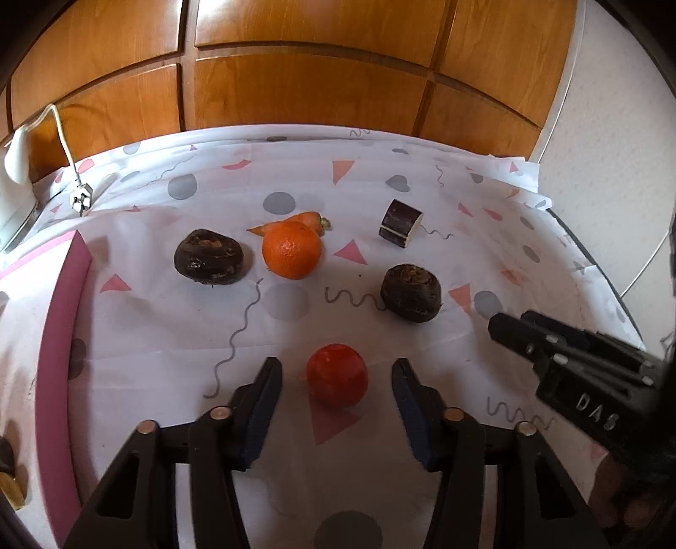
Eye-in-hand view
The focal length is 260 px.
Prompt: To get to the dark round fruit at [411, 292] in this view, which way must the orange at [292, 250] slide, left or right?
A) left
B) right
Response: B) right

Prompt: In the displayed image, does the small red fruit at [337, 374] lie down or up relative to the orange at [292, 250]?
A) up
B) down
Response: B) down

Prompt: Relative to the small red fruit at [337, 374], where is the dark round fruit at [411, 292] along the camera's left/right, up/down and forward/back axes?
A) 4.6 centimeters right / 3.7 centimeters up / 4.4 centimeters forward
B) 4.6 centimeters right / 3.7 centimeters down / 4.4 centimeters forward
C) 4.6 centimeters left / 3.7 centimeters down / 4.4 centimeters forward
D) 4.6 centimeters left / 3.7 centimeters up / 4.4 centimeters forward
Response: A) 4.6 centimeters right / 3.7 centimeters up / 4.4 centimeters forward

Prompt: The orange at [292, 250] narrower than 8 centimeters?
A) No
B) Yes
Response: B) Yes

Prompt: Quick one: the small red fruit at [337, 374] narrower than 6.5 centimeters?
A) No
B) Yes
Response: B) Yes

